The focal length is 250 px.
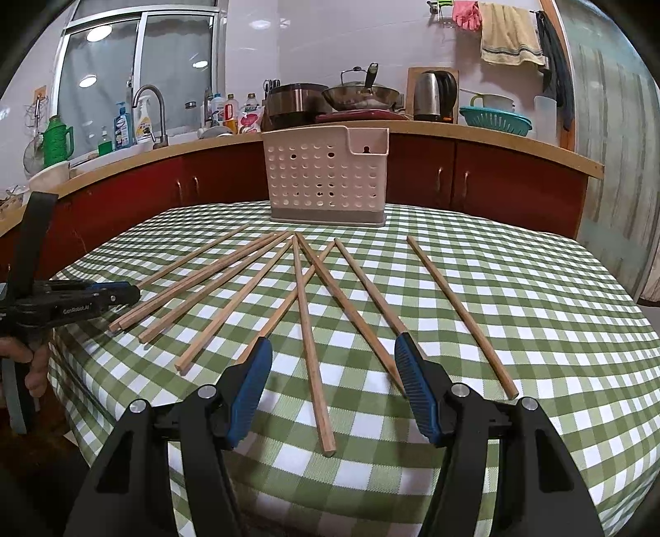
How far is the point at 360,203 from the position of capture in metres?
0.349

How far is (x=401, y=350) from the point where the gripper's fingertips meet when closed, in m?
0.038

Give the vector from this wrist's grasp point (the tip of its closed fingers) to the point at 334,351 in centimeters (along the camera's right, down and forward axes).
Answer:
(0.0, 1.0, 2.9)

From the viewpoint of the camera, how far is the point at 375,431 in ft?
0.358

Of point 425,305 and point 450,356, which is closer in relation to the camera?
point 450,356

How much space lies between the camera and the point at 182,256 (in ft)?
0.985

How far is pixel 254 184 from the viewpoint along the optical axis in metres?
0.932

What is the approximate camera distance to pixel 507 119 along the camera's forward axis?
0.569m

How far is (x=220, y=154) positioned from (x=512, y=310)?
36.94 inches

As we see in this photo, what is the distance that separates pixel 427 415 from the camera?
0.068 meters

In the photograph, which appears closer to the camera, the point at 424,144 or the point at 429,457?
the point at 429,457

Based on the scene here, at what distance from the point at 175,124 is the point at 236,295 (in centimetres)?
158.8

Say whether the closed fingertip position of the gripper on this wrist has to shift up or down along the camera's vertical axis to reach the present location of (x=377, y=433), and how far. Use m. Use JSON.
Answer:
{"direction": "down", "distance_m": 0.040}

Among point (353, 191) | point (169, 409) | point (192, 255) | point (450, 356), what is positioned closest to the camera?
point (169, 409)

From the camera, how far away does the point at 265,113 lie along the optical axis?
1087 millimetres

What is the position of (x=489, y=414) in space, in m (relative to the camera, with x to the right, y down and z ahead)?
(0.052, 0.045, 0.063)

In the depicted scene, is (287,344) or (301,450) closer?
(301,450)

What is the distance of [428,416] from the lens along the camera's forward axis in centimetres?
6.8

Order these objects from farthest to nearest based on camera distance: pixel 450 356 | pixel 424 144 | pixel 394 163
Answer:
pixel 394 163
pixel 424 144
pixel 450 356

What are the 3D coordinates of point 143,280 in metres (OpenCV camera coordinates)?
(-0.228, 0.002, 0.244)

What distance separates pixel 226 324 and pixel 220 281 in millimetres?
65

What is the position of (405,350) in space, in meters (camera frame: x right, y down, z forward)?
(0.032, 0.031, 0.103)

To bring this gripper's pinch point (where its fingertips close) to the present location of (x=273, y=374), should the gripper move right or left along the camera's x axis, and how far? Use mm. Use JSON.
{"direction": "left", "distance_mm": 37}

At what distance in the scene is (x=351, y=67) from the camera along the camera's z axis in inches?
41.30

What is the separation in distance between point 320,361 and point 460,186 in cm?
61.5

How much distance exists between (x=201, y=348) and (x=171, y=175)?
0.757 m

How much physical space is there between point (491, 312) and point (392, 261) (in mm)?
118
